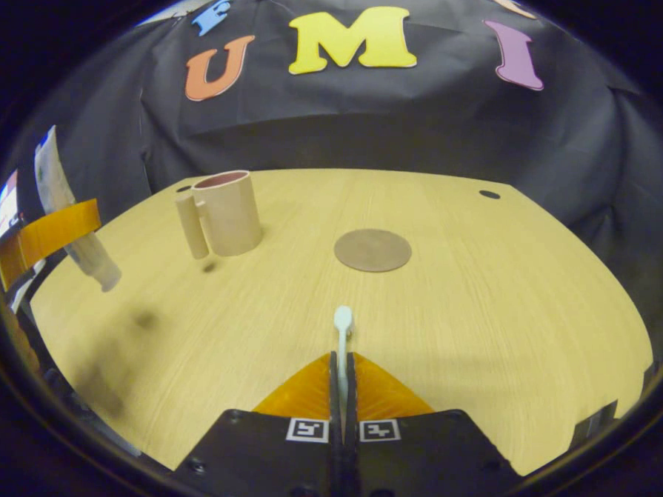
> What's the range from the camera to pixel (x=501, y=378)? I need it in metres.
The depth of pixel (x=501, y=378) is 0.121 metres.
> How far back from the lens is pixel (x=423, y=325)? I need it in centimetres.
The depth of pixel (x=423, y=325) is 18.3 centimetres.
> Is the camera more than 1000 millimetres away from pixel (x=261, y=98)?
no
